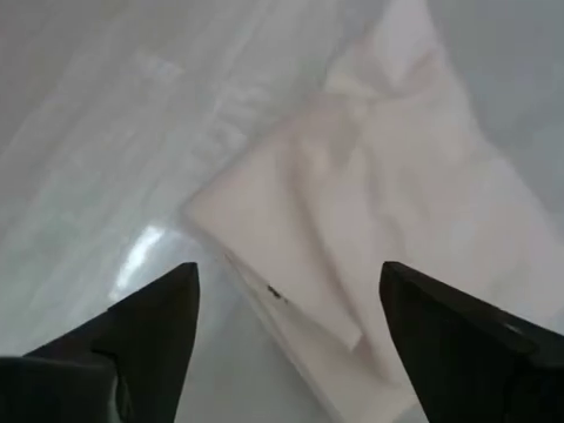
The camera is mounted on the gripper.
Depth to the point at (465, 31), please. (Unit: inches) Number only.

7.9

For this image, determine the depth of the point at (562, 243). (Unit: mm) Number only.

183

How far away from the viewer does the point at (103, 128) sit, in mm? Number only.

160

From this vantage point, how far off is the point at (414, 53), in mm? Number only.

187

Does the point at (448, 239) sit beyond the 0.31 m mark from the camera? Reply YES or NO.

NO.

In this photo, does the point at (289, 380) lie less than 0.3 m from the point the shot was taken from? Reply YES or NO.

YES.

